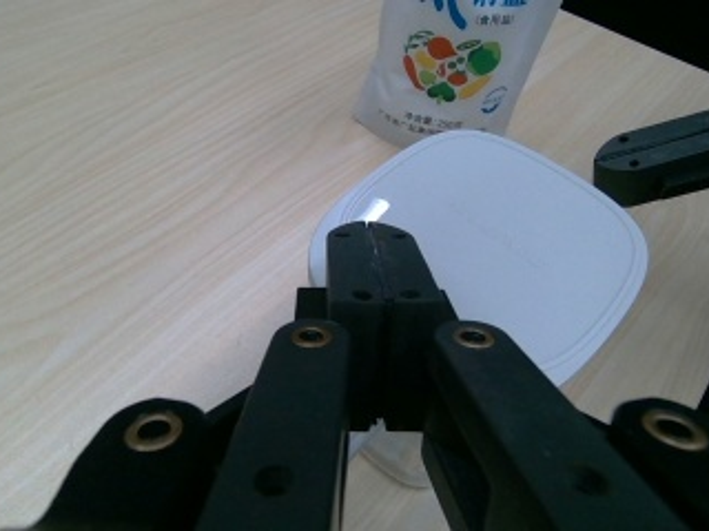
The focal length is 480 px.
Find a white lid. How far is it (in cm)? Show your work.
Pixel: (535, 248)
Endpoints: (352, 188), (631, 302)
Size in pixels = sqrt((631 - 352)^2 + (302 - 188)^2) = 301 px
Physical size ≈ 7.2 cm
Distance from the camera = focal length * physical size / size in pixels = 480 * 7.2 / 301 = 11.5 cm
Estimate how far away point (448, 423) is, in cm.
7.7
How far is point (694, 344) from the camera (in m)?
0.25
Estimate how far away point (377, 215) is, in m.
0.12
